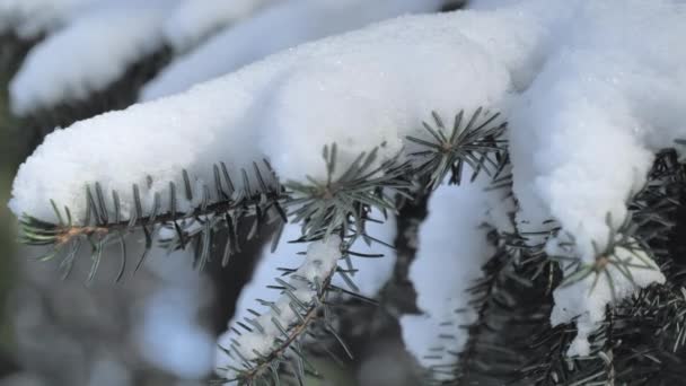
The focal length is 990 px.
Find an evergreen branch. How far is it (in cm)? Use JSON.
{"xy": [155, 220], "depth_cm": 36.6}
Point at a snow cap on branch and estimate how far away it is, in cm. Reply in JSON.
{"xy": [281, 307], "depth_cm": 37.6}
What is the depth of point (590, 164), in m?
0.329
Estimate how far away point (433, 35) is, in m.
0.391
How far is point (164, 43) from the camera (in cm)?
54.9
